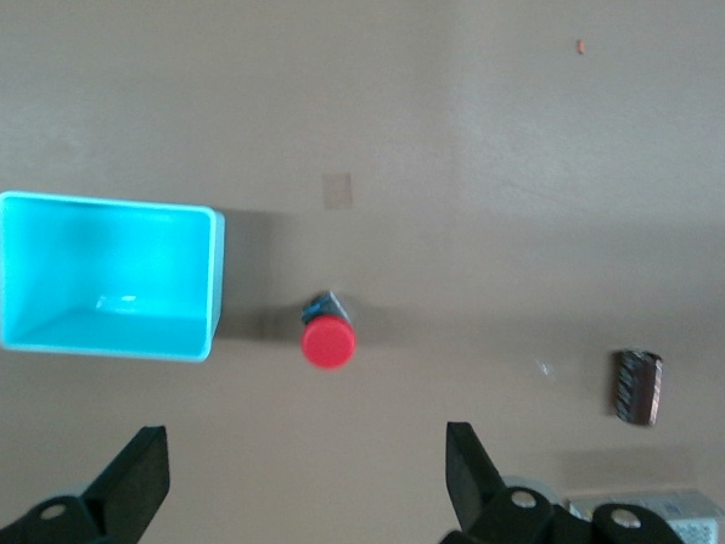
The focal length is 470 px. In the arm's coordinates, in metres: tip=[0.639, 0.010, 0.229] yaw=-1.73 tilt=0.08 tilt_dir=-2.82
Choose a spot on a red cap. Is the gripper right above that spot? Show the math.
Red cap: at (329, 342)
Spot straight below the gripper: (316, 285)
Offset right in the image ≈ 0.008 m
Offset up in the image ≈ -0.021 m
Image right, in the arm's axes = (cos(yaw), sin(yaw)) = (cos(-1.73), sin(-1.73)) = (-0.159, -0.987)
Image up, in the arm's axes = (-sin(yaw), cos(yaw)) = (0.987, -0.159)
Move = offset right * image right + offset up * image up = 0.008 * (-0.159, -0.987) + (-0.021) * (0.987, -0.159) = (-0.022, -0.005) m
Target = tip + move = (0.639, 0.010) + (-0.022, -0.005) = (0.617, 0.005) m
Distance to move = sqrt((-0.022)^2 + (-0.005)^2) = 0.023 m
Lined up (within 0.02 m)? 0.023 >= 0.02, so no
